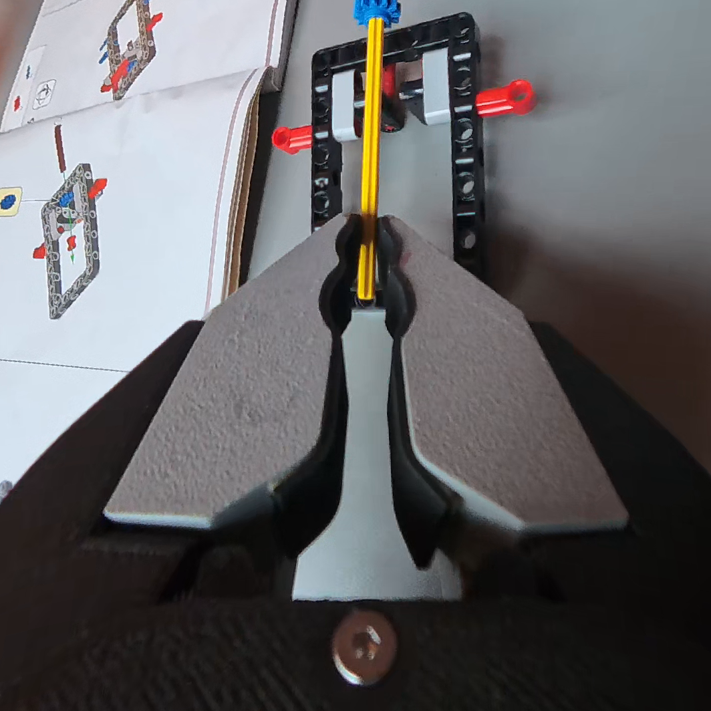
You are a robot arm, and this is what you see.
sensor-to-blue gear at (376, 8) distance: 13.8 cm
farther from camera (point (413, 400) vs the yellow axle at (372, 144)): the yellow axle at (372, 144)
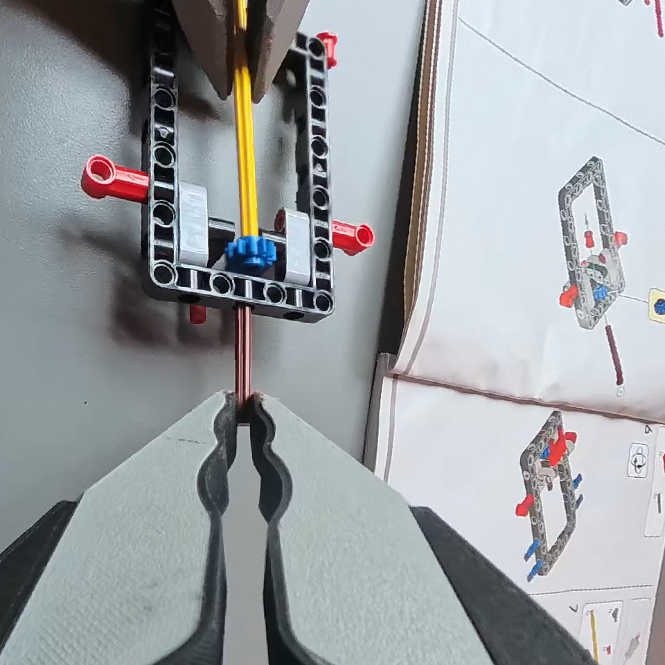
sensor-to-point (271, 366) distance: 18.8 cm
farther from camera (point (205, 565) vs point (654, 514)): point (654, 514)
